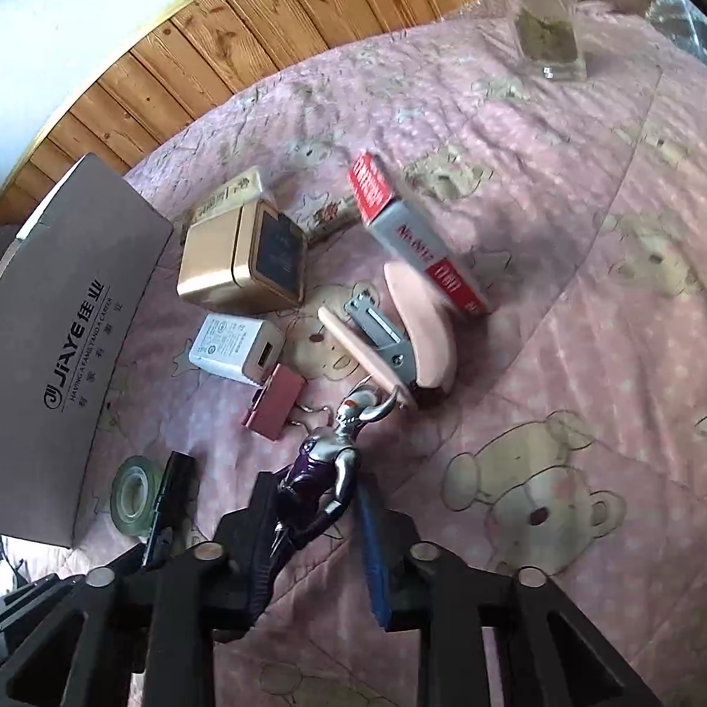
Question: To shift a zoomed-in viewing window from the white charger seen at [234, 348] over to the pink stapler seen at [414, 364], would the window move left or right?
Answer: Right.

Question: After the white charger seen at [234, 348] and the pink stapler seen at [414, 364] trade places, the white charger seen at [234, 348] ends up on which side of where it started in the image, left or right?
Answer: Right.

